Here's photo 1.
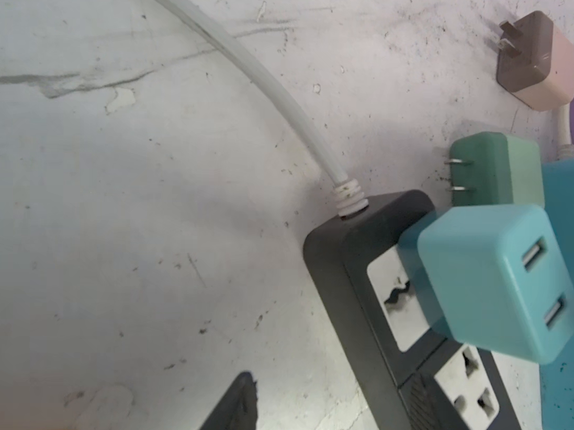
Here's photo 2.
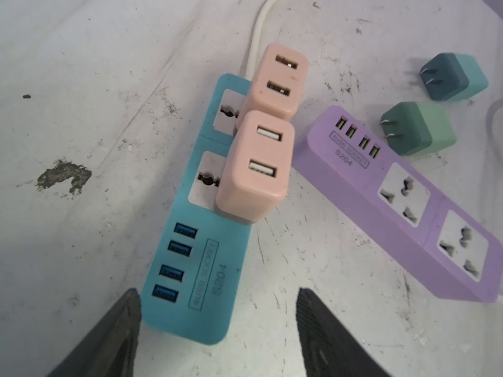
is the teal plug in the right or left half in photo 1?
Right
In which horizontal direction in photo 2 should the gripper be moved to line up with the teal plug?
Right
